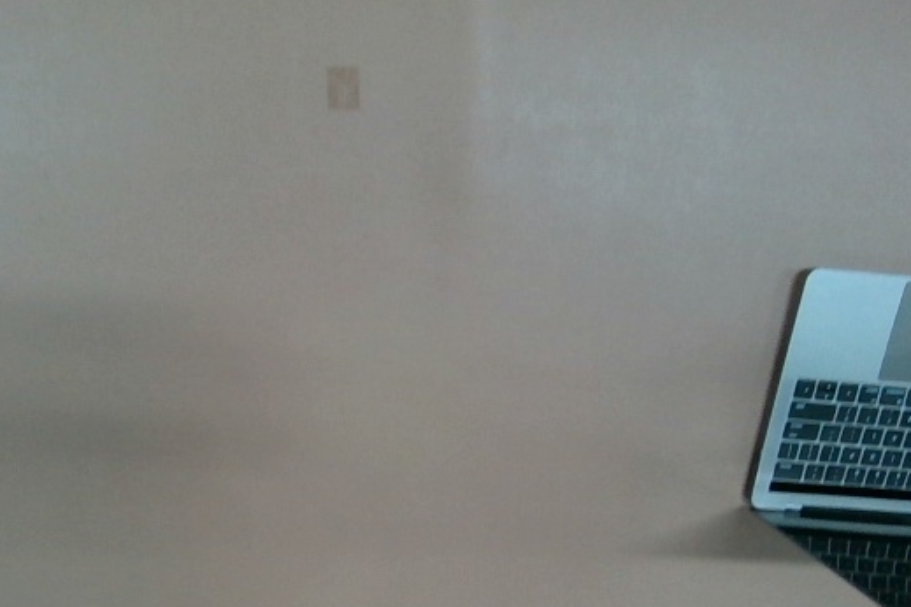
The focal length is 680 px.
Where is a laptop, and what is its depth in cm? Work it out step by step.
Location: (843, 465)
Opposite edges: (840, 271), (840, 576)
Apparent span = 576 - 271 = 305 px
True span ≈ 24.2 cm
Distance from the camera = focal length · true span / apparent span = 680 · 24.2 / 305 = 54.0 cm
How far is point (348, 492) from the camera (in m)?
0.593
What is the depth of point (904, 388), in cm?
57.0
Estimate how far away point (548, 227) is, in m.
0.536
